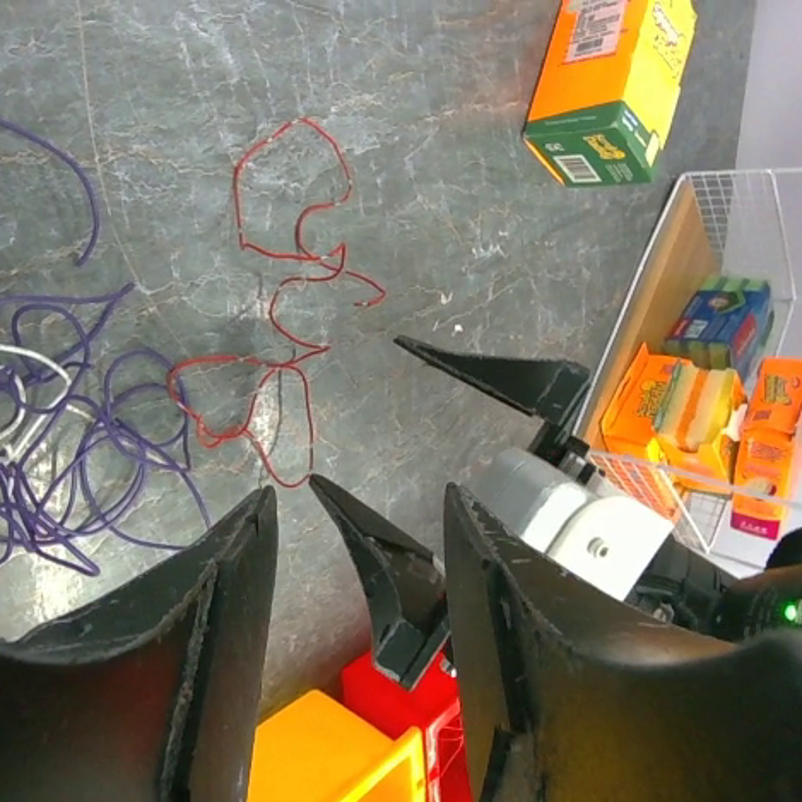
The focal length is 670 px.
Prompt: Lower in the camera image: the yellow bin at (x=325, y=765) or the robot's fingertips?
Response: the yellow bin at (x=325, y=765)

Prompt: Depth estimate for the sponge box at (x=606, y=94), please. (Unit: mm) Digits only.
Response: 413

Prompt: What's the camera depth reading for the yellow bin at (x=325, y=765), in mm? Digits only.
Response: 337

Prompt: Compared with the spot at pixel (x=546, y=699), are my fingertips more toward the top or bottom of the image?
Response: top

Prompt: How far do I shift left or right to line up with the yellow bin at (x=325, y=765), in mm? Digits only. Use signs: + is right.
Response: -19

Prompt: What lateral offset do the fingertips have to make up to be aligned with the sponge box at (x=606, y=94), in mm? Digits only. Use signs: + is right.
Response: +152

